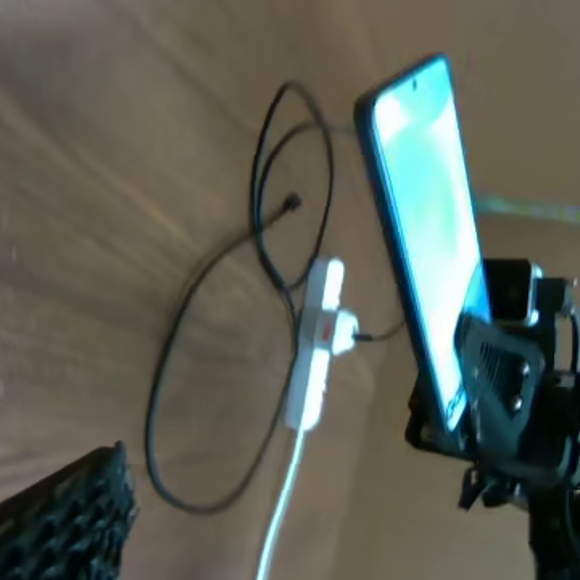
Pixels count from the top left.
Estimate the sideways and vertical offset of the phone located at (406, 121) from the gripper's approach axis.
0.022 meters right; 0.043 meters up
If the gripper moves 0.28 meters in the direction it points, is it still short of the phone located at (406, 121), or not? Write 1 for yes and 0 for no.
0
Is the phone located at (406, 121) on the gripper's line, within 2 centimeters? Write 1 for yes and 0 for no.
0
